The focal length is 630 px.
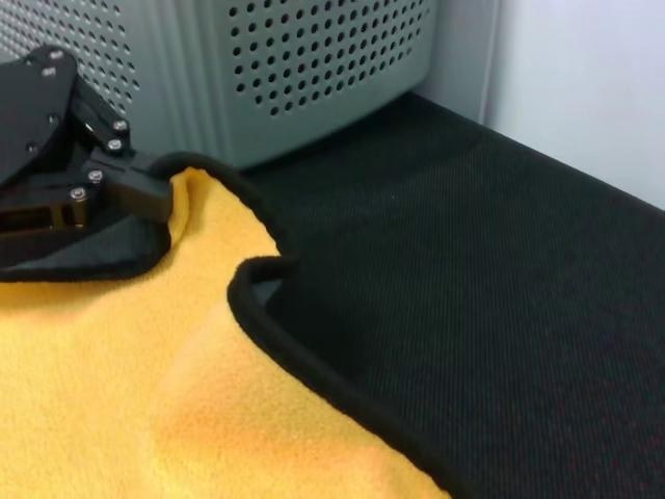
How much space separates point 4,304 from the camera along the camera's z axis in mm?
262

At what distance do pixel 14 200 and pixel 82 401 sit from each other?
7.6 centimetres

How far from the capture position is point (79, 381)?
0.24 m

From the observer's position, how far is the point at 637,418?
0.24 metres

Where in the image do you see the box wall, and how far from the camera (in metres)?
(313, 62), 0.376 metres

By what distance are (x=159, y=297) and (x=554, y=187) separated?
0.23 m

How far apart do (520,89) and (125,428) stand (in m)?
0.35

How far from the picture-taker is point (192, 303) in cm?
26.1

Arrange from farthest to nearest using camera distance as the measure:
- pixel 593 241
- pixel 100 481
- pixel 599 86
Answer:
pixel 599 86
pixel 593 241
pixel 100 481

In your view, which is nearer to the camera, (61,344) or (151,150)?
(61,344)

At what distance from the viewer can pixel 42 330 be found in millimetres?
253

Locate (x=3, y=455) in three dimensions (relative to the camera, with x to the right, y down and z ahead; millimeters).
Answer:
(-114, 69, 215)

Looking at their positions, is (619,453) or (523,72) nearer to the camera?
(619,453)

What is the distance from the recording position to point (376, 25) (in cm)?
39.1

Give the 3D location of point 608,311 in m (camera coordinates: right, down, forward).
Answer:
(0.122, 0.027, 0.287)

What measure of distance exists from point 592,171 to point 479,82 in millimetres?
106

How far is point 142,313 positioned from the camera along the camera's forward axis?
0.26m

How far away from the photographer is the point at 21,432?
0.22 metres
